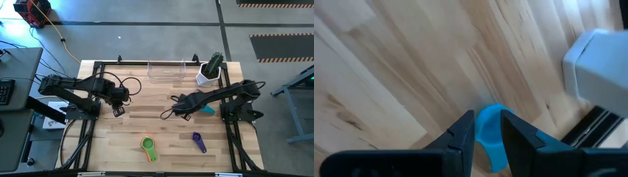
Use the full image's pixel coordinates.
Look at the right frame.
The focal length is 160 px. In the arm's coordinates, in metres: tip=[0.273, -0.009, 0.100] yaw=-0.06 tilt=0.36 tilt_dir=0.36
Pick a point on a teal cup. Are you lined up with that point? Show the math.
Teal cup: at (489, 140)
Spot straight below the gripper: (454, 85)
Gap right in the picture ≈ 0.043 m
Gap up in the picture ≈ -0.078 m
Picture right, in the arm's axes = (cos(yaw), sin(yaw)) = (cos(-0.06), sin(-0.06)) = (0.998, -0.060)
Picture up, in the arm's axes = (-sin(yaw), cos(yaw)) = (0.060, 0.998)
Move = gap right · picture right + gap up · picture up = 0.043 · (0.998, -0.060) + (-0.078) · (0.060, 0.998) = (0.038, -0.080) m
Goal = tip + move = (0.273, -0.009) + (0.038, -0.080) = (0.311, -0.089) m
Length of the move = √(0.038² + (-0.080)²) = 0.089 m
Lined up (within 0.02 m)? 0.089 ≥ 0.02, so no
